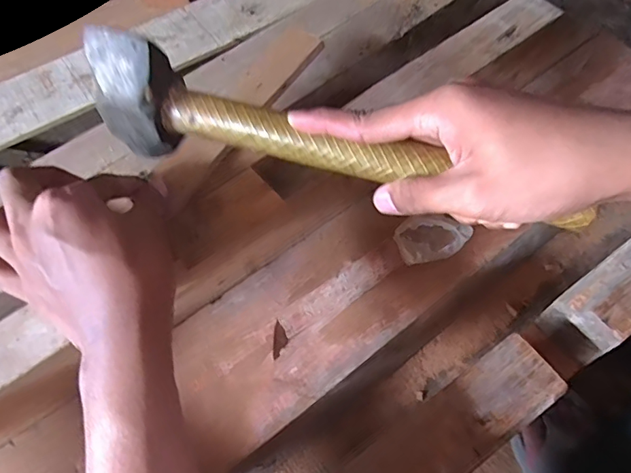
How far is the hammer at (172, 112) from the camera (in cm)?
28.6
